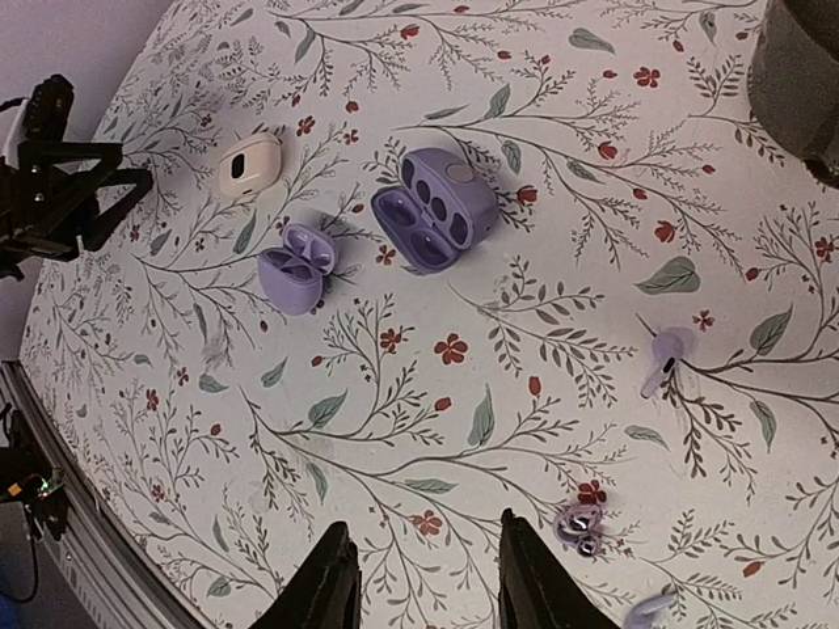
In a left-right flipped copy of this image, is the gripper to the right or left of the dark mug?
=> right
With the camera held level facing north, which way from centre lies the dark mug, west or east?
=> east
